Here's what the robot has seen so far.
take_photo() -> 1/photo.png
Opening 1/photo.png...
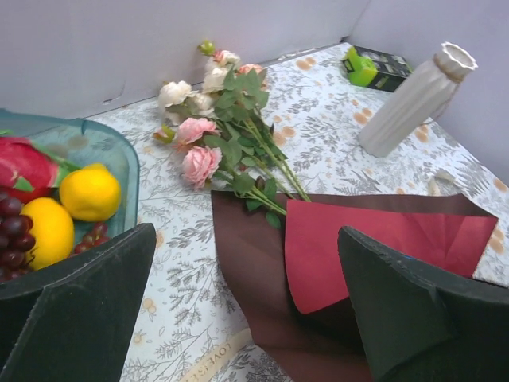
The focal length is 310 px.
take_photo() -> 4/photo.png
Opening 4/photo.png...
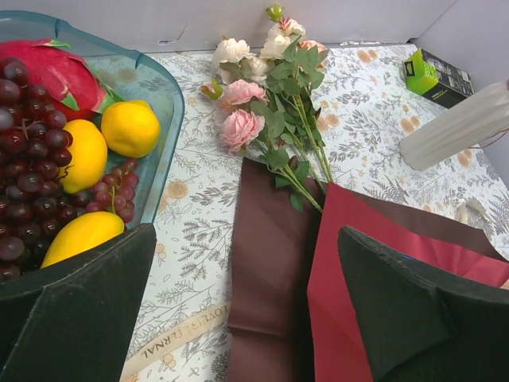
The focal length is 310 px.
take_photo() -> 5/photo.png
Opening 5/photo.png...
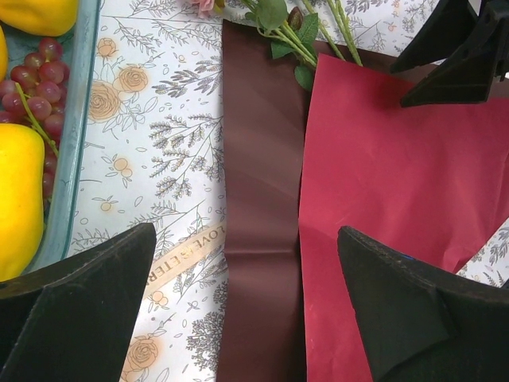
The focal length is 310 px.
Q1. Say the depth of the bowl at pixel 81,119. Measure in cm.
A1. Roughly 21.4 centimetres

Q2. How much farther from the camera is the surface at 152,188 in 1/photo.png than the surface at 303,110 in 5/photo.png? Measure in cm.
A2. 11.6 centimetres

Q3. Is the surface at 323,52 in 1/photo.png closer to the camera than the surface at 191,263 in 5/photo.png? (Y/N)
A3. N

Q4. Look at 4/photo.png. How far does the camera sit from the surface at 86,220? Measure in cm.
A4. Roughly 30.3 centimetres

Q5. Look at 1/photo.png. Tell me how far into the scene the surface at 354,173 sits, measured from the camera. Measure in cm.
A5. Roughly 64.5 centimetres

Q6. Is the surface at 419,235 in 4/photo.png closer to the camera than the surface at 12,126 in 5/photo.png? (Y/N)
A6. N

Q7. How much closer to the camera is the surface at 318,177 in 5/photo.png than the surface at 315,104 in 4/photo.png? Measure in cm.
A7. 26.8 centimetres

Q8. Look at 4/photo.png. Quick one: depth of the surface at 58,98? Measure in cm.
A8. Roughly 34.3 centimetres

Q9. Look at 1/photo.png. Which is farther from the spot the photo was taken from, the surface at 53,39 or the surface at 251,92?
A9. The surface at 251,92

